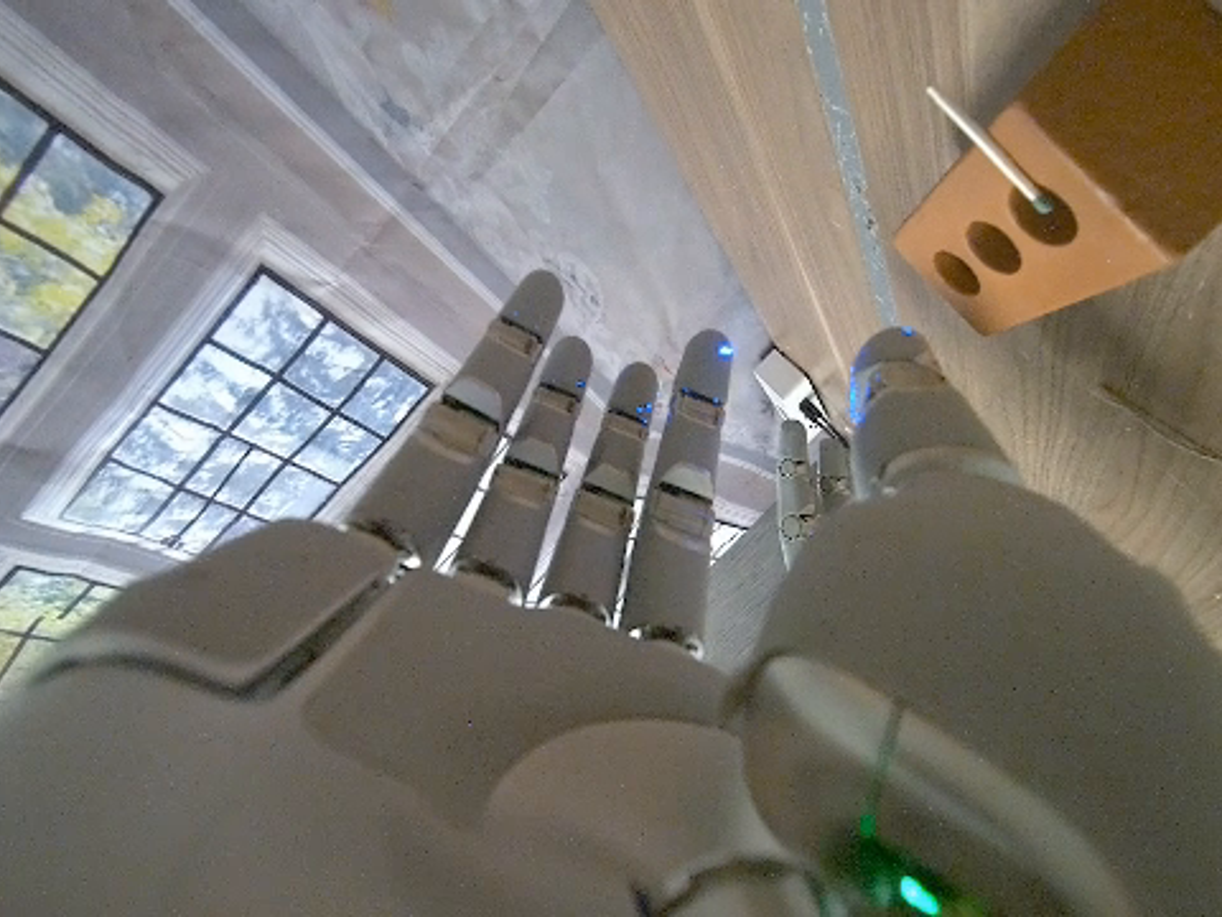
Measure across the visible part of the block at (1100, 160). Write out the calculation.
Physical size ≈ 5.4 cm
Edge pixels: (1048, 61), (1157, 268)
Apparent size = √((1157 − 1048)² + (268 − 61)²) = 234 px
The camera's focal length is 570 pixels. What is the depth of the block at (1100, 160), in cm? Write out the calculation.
Distance from the camera = focal length × physical size / apparent size = 570 × 5.4 / 234 = 13.2 cm
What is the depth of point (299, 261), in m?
0.429
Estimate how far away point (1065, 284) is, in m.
0.173
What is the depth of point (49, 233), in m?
0.353
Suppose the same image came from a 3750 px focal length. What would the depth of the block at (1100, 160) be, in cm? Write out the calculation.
Distance from the camera = focal length × physical size / apparent size = 3750 × 5.4 / 234 = 86.5 cm
